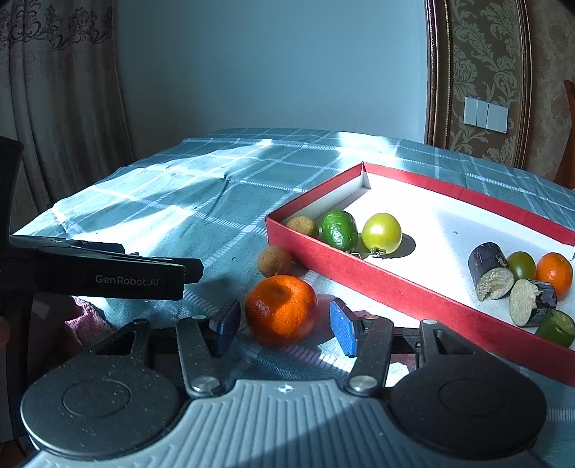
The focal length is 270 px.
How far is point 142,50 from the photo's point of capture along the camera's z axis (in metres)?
0.797

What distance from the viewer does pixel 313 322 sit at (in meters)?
0.151

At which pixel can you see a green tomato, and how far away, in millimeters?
[382, 233], 208 millimeters

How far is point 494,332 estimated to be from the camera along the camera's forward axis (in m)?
0.117

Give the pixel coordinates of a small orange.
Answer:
[555,274]

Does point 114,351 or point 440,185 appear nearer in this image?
point 114,351

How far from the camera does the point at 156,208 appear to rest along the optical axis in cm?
34.1

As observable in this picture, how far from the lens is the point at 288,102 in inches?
33.12

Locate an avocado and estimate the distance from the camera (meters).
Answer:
(340, 230), 0.213 meters

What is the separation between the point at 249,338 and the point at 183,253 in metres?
0.123

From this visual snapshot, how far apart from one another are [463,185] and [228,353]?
0.407m

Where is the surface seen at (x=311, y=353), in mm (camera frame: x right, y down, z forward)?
(16, 68, 152)

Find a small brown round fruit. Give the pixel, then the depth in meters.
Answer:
(275, 261), 0.199 meters

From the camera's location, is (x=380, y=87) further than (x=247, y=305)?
Yes

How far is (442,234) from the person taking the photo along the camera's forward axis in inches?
9.51

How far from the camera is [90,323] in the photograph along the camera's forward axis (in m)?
0.154

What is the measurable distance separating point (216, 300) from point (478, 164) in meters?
0.567

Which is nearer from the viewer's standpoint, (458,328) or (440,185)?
(458,328)

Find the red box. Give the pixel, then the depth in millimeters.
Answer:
(359, 274), 175 millimeters

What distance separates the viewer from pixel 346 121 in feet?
2.703

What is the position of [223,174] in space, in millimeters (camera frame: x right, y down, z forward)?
(-100, -106, 420)

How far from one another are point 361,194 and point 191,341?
290mm
